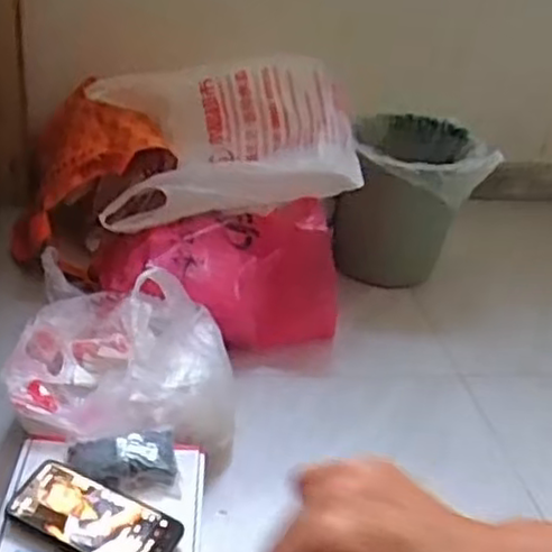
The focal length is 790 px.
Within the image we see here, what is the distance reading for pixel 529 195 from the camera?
1.848 metres

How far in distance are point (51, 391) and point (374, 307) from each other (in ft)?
1.940

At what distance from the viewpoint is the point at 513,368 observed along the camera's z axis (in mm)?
1259

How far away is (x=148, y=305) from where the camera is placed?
1.015m

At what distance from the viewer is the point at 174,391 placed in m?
0.889

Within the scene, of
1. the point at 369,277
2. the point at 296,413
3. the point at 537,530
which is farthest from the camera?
the point at 369,277

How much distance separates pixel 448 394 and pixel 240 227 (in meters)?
0.395

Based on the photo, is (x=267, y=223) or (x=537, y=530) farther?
(x=267, y=223)

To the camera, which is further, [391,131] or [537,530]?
[391,131]

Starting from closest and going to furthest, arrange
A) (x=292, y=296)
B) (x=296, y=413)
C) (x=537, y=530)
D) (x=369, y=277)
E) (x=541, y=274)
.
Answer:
(x=537, y=530)
(x=296, y=413)
(x=292, y=296)
(x=369, y=277)
(x=541, y=274)

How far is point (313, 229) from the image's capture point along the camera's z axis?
3.887 ft

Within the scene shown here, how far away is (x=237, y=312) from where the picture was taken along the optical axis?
116.4cm

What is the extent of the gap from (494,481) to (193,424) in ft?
1.475

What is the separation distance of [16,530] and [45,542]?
3.4cm

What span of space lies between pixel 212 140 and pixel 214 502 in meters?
0.623

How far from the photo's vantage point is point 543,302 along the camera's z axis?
148.9 centimetres

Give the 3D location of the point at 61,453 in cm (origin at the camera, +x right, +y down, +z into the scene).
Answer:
(-23.3, 19.3, 82.6)

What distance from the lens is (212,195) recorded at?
1221mm

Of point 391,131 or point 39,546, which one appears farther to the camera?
point 391,131

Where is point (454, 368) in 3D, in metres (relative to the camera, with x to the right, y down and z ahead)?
(0.270, 0.143, 1.235)

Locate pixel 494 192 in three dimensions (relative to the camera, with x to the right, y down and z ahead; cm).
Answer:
(47.5, -17.9, 183.6)

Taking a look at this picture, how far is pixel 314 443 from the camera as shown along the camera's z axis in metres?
1.046

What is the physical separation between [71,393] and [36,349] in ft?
0.229
